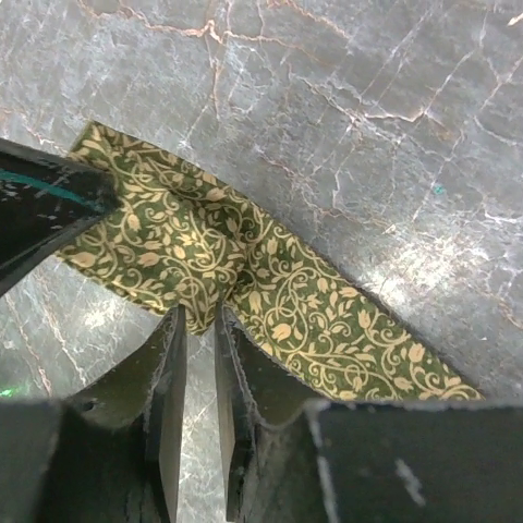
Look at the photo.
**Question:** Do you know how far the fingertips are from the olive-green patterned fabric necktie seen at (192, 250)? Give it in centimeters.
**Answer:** 2.3 cm

